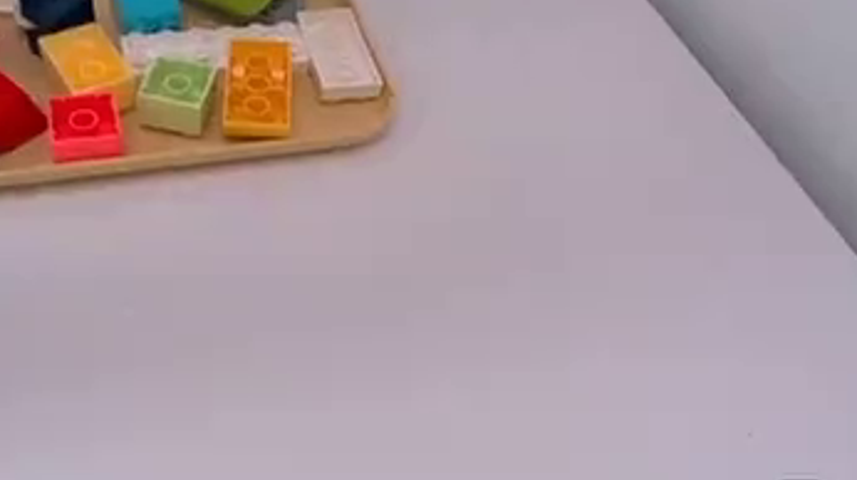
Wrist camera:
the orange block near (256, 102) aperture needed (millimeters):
32
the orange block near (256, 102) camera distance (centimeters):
47
